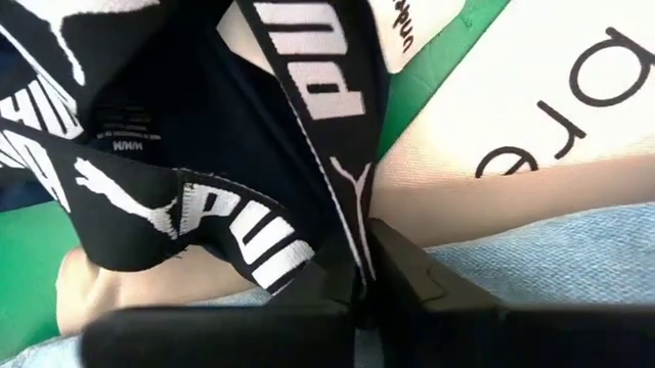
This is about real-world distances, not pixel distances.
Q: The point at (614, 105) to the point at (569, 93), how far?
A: 1.4 centimeters.
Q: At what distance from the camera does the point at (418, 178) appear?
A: 12.0 centimeters.
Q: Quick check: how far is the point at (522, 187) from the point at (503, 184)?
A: 0.7 centimeters.
